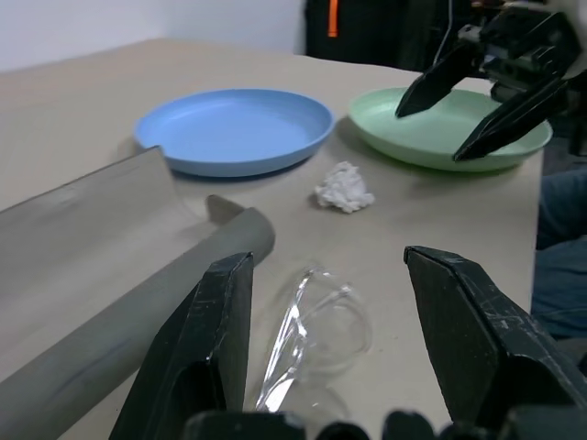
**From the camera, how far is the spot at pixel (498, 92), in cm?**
26.1

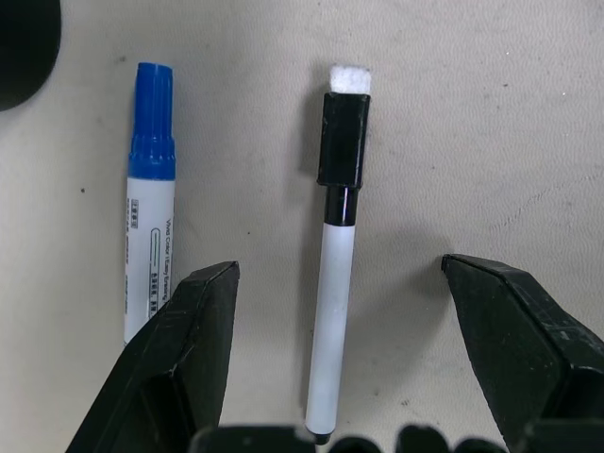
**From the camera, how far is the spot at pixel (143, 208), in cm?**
10.9

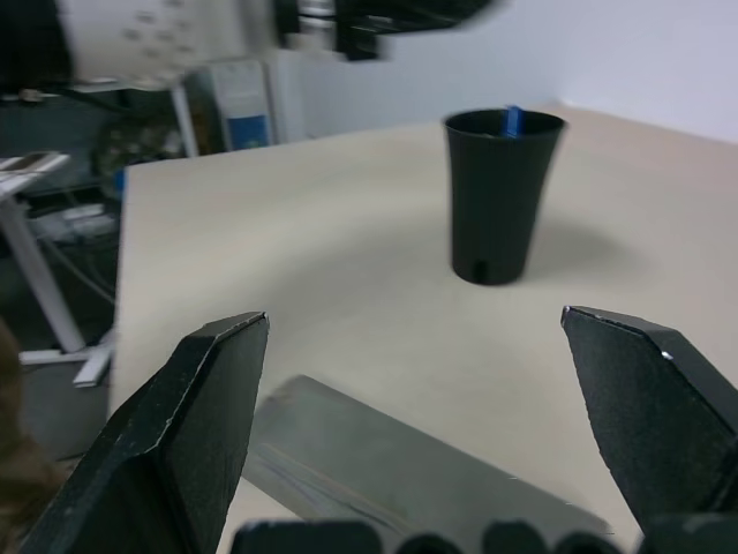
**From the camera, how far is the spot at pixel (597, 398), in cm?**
8.7

